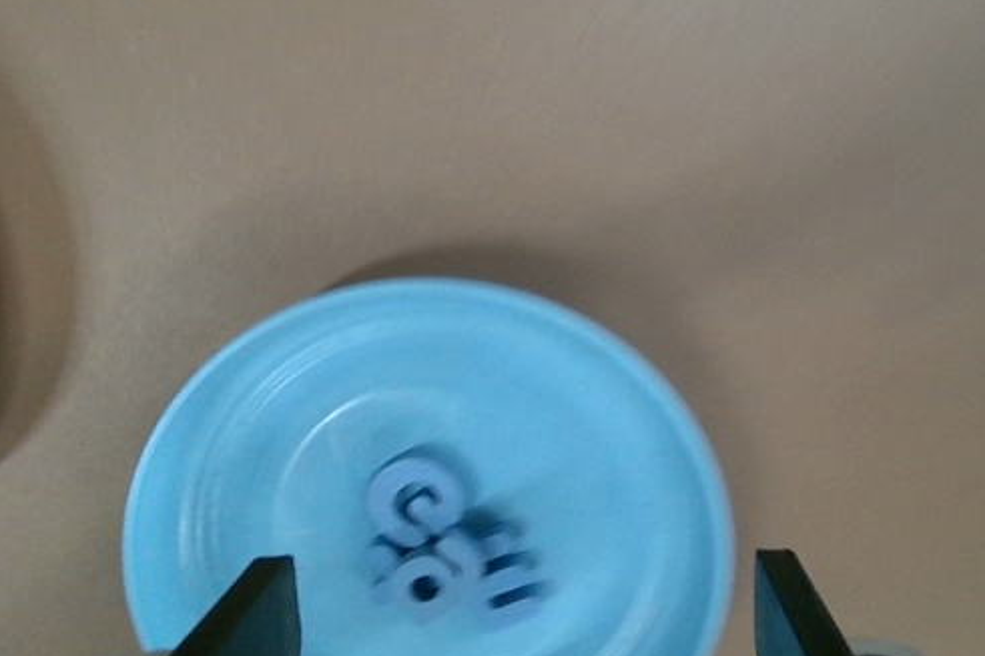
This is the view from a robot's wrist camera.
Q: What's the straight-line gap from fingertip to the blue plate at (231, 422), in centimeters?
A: Roughly 13cm.
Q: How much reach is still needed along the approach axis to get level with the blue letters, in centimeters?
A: Roughly 9cm.
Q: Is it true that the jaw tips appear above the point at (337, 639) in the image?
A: Yes.
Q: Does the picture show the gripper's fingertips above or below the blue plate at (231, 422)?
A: Below.
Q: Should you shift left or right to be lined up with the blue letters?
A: Left.
